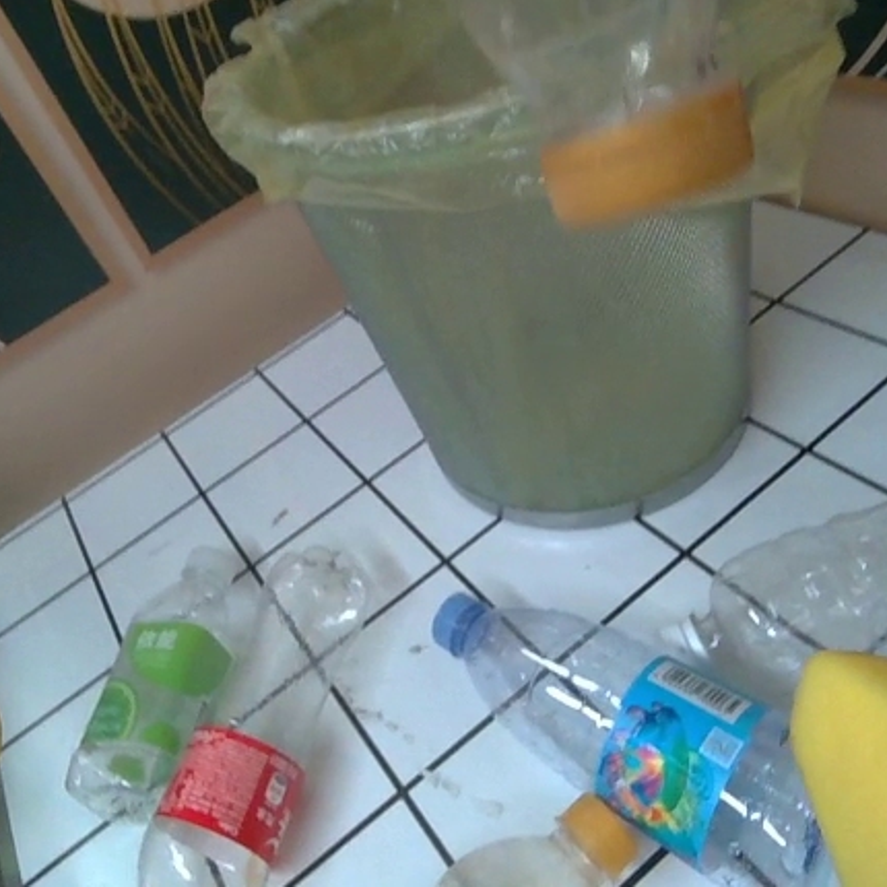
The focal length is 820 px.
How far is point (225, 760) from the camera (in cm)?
38.9
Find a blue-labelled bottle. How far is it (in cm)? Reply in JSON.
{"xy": [690, 758], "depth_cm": 31.1}
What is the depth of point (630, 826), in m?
0.331
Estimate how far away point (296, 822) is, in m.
0.418
